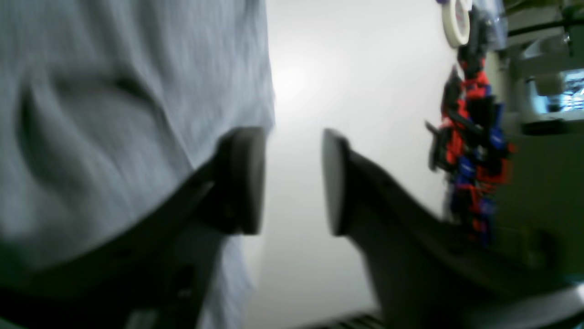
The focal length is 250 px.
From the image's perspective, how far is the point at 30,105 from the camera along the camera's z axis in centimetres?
12.6

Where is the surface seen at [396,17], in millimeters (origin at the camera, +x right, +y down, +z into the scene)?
(172, -245, 415)

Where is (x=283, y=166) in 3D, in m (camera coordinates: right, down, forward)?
(-0.010, 0.001, 0.251)

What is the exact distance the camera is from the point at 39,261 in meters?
0.131

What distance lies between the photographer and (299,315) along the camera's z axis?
25.8 cm

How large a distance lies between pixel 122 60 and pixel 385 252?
0.603ft

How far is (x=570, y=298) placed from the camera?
0.041 meters

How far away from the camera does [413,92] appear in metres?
0.445

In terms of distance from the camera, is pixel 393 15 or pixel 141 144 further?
pixel 393 15

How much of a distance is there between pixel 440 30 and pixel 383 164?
39.1 cm

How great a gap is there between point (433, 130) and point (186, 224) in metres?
0.527

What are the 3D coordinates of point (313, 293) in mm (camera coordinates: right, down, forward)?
(21, 139, 272)

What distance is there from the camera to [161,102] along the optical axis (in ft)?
0.573

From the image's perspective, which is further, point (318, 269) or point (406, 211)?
point (318, 269)

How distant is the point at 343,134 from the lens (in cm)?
31.6

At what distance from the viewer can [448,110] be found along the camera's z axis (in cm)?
50.7

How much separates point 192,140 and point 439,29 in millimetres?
599

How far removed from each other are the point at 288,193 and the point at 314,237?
2.46 inches

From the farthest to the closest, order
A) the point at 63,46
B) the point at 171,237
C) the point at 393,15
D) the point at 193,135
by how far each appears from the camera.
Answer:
the point at 393,15, the point at 193,135, the point at 63,46, the point at 171,237

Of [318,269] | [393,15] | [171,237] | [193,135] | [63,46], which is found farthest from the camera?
[393,15]

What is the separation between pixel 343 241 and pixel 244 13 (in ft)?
0.873

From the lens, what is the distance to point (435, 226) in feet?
0.204

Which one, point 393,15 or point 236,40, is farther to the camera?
point 393,15
